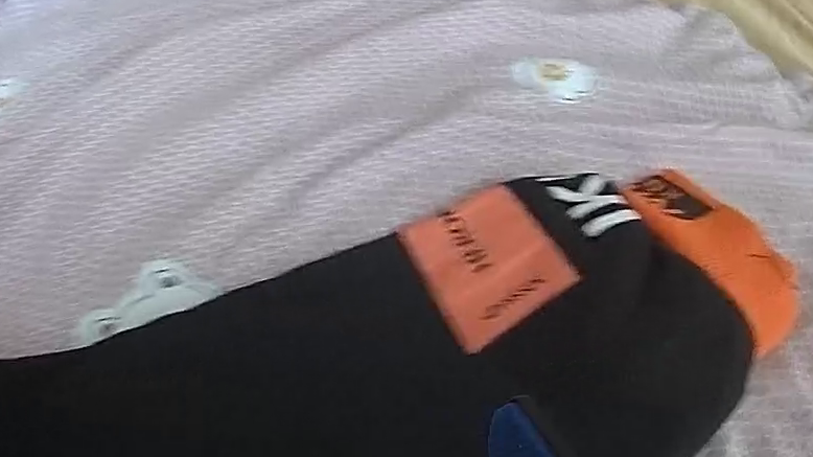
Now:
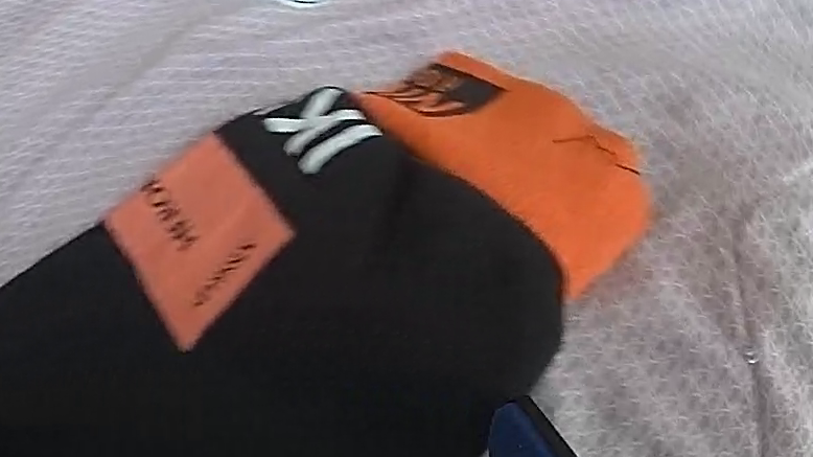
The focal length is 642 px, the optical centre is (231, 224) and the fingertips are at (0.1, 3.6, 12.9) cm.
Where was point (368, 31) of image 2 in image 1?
[612, 136]
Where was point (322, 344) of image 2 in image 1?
[591, 364]
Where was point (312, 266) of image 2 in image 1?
[589, 305]
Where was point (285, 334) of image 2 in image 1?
[563, 351]
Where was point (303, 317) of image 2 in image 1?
[578, 341]
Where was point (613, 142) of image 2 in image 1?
[785, 265]
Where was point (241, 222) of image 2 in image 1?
[532, 260]
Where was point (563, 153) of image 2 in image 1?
[753, 264]
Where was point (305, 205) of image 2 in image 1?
[588, 259]
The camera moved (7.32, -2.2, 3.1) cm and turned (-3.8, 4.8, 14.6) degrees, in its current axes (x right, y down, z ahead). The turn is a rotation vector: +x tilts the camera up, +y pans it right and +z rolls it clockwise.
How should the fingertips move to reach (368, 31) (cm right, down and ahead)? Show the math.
Same point in image 1: (612, 136)
Lens distortion: too large to triangulate
Estimated depth ≈ 20.0 cm
Right of the camera ≈ 4.5 cm
Down from the camera ≈ -6.3 cm
From the fingertips = (right, down, depth) - fingertips = (4.5, -6.3, 20.0) - (0.1, 3.6, 12.9) = (4.4, -9.9, 7.1) cm
Is that point where the fingertips would close? no
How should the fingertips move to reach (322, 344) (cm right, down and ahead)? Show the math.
Same point in image 1: (591, 364)
Lens distortion: too large to triangulate
Estimated depth ≈ 13.4 cm
Right of the camera = (x - centre x) · depth / focal length = (322 - 231) · 13.4 / 642 = 1.9 cm
Down from the camera = (y - centre y) · depth / focal length = (344 - 224) · 13.4 / 642 = 2.5 cm
From the fingertips = (right, down, depth) - fingertips = (1.9, 2.5, 13.4) - (0.1, 3.6, 12.9) = (1.8, -1.1, 0.5) cm
Is that point where the fingertips would close? maybe
